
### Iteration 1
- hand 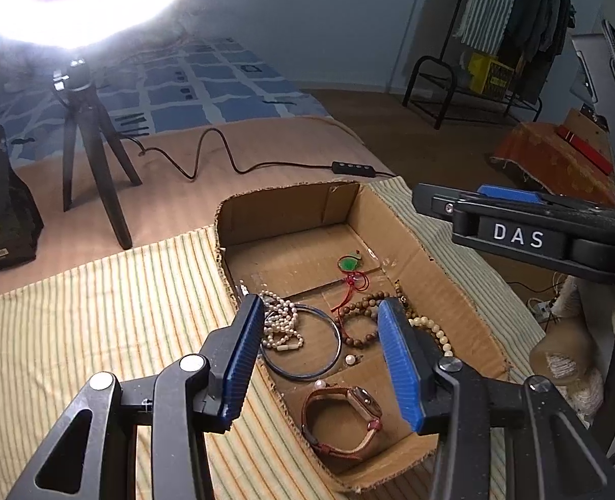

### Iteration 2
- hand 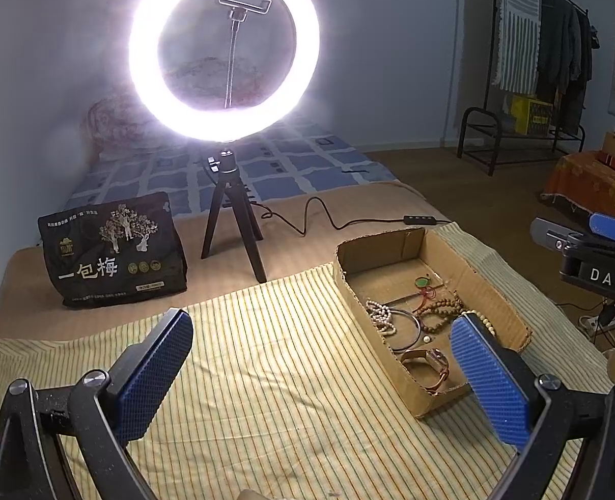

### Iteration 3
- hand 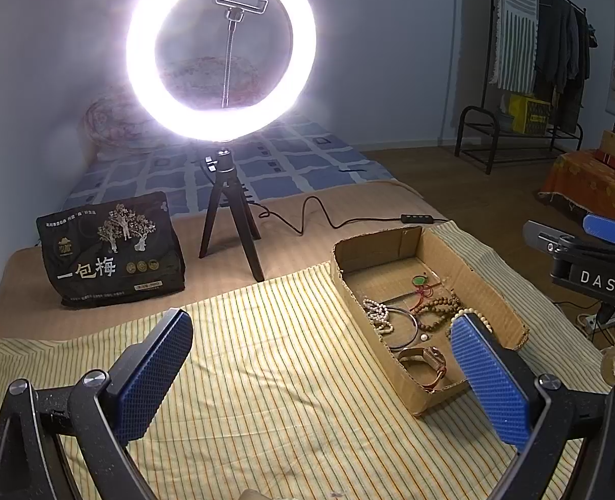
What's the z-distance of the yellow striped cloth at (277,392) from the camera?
About 33.0 centimeters

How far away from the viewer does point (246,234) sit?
About 47.9 centimeters

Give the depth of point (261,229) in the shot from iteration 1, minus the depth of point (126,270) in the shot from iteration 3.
-9.8 centimeters

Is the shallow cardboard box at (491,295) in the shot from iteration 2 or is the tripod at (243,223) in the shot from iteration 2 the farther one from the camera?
The tripod

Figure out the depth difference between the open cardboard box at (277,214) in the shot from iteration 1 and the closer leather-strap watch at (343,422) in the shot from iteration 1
About 10.4 centimeters

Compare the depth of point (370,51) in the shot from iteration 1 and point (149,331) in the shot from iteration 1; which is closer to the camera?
Point (149,331) in the shot from iteration 1

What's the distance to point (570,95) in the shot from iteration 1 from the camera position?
About 188.4 centimeters

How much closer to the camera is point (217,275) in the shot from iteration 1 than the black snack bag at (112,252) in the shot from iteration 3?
11.7 centimeters

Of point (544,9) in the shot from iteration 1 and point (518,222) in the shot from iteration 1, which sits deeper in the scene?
Point (544,9) in the shot from iteration 1

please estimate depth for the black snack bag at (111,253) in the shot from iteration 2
About 41.7 centimeters

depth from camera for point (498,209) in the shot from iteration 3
About 133.3 centimeters

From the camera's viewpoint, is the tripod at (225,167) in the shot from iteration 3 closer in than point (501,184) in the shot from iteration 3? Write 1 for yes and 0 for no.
1

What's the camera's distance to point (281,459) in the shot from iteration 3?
About 26.5 centimeters

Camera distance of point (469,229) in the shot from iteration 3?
About 120.4 centimeters

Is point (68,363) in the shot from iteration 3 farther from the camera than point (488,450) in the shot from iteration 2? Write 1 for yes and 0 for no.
1

